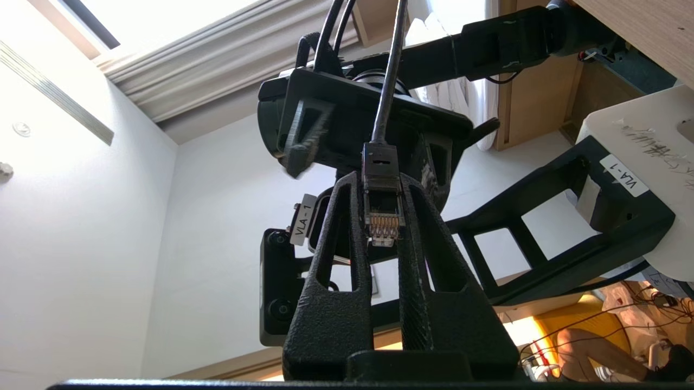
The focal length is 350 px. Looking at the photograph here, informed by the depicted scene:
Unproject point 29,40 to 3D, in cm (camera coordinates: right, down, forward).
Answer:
(-176.2, -85.3, 191.0)

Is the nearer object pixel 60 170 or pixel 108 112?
pixel 60 170

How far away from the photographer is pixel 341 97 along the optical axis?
207 millimetres

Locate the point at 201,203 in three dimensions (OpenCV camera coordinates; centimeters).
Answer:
(-103.6, 5.2, 243.6)

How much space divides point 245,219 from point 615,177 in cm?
215.9

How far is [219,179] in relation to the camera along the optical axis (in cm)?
250.7

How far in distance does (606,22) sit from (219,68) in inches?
103.50

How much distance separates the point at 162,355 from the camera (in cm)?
189.4

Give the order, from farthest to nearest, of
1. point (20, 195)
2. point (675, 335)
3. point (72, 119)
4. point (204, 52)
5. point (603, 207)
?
point (204, 52) → point (72, 119) → point (20, 195) → point (675, 335) → point (603, 207)

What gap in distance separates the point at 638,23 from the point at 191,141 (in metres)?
3.105

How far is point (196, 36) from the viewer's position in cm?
236.4

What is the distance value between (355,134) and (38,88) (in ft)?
8.196

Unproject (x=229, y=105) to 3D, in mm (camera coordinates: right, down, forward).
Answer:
(-965, -723, 2801)

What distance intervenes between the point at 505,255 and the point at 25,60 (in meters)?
2.633

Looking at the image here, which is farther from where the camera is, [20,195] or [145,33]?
[145,33]

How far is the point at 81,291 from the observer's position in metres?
1.778

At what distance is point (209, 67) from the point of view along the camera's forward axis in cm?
253.9

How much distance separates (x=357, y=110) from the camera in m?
0.210

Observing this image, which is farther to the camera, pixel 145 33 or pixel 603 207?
pixel 145 33

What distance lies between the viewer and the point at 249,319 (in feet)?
5.969

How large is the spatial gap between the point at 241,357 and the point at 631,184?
70.00 inches

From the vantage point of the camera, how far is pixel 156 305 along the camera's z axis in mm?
2093

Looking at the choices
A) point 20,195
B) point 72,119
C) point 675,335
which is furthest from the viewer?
point 72,119
